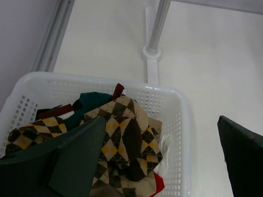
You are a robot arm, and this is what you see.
Question: Suppose you drive the end effector forward by 9 inches. Would you still come up short of the socks at (160, 125)? Yes or no?
Answer: no

